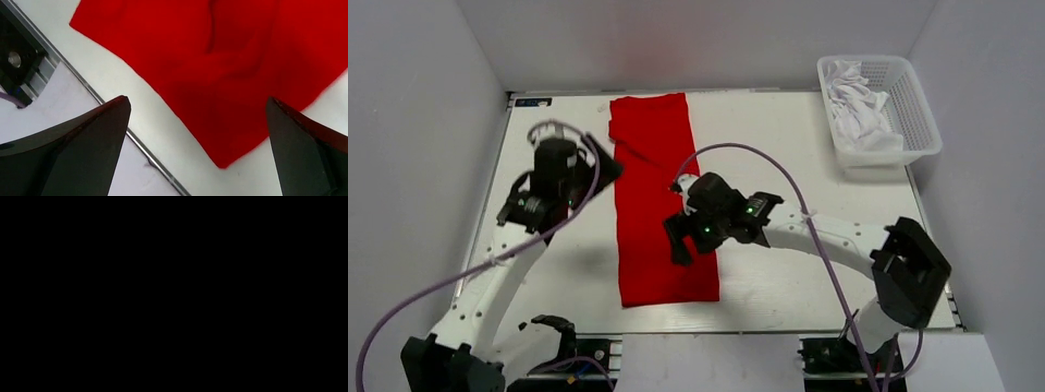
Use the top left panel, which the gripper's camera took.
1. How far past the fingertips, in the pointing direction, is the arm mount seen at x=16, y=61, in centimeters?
About 12.6 cm
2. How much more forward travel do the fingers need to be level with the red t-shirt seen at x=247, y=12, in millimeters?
About 90 mm
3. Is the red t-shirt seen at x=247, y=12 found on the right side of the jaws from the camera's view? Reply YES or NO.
YES
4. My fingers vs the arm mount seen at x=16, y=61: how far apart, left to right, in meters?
0.232 m left
